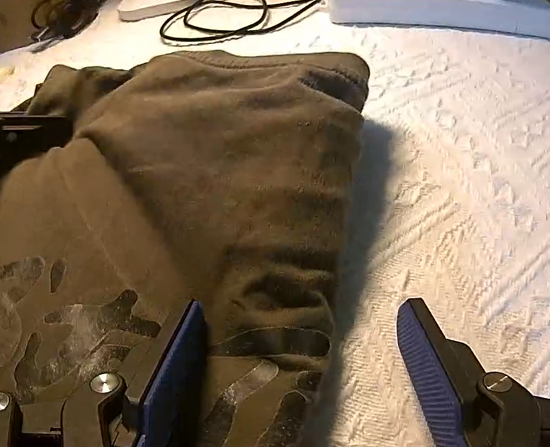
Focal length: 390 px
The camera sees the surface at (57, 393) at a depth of 103 mm.
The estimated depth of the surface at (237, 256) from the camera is 120 mm.
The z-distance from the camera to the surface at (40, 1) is 295 mm.
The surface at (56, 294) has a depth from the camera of 123 mm.
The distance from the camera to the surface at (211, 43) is 259 mm.
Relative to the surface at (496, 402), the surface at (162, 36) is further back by 204 mm.
